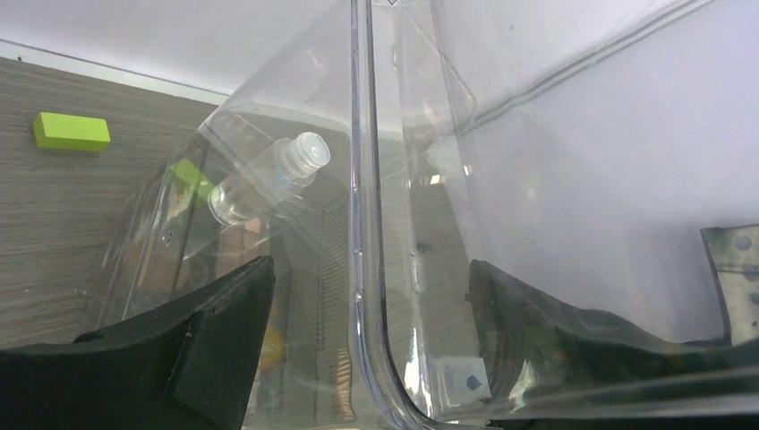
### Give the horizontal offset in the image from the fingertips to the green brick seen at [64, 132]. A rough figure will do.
280 mm left

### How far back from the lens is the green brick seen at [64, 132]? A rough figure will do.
343 mm

